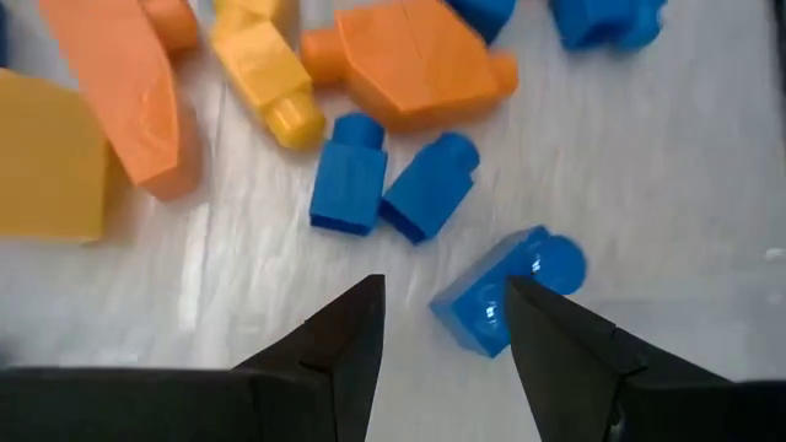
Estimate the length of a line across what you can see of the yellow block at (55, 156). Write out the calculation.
Real size ≈ 6.4 cm
Edges: (55, 86), (55, 237)
Apparent size = 237 - 86 = 151 px
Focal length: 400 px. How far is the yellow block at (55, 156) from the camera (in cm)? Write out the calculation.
Distance = focal length · real size / apparent size = 400 · 6.4 / 151 = 17.0 cm
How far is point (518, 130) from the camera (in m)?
0.25
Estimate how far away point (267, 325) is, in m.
0.20
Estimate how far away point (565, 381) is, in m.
0.07
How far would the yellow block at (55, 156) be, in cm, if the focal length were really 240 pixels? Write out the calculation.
Distance = focal length · real size / apparent size = 240 · 6.4 / 151 = 10.2 cm
